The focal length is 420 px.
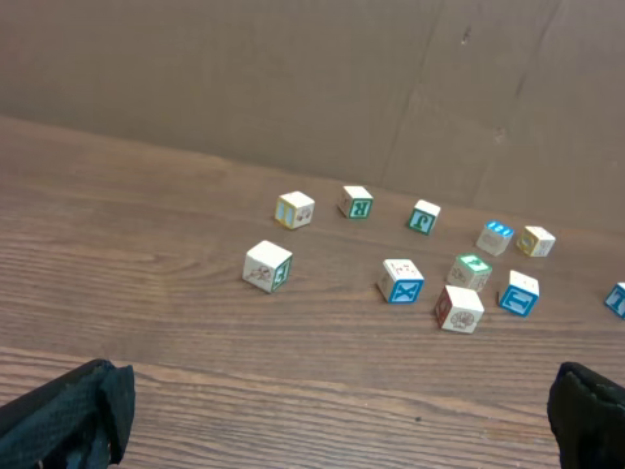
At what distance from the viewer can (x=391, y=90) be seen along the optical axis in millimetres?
570

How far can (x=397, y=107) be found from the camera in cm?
58.2

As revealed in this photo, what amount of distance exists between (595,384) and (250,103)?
566 millimetres

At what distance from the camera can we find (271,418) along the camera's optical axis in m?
0.269

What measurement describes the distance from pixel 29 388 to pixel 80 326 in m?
0.054

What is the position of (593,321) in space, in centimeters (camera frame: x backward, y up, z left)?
(-44.4, -9.4, -30.5)

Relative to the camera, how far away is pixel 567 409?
85 mm

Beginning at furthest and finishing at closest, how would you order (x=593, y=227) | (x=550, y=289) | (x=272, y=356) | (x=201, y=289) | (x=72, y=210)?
(x=593, y=227) → (x=550, y=289) → (x=72, y=210) → (x=201, y=289) → (x=272, y=356)

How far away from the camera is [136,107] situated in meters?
0.591

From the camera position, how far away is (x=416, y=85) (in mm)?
567

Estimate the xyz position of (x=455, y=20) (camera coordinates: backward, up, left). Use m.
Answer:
(-0.526, 0.270, -0.180)

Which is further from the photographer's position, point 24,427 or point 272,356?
point 272,356

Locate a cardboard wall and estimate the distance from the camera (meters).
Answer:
(298, 78), 0.567 meters

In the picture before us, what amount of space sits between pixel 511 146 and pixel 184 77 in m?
0.471

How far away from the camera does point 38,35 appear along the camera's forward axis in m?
0.553

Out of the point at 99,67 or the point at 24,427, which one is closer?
the point at 24,427

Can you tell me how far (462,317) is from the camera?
371mm

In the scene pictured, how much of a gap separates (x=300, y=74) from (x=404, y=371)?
1.337 feet
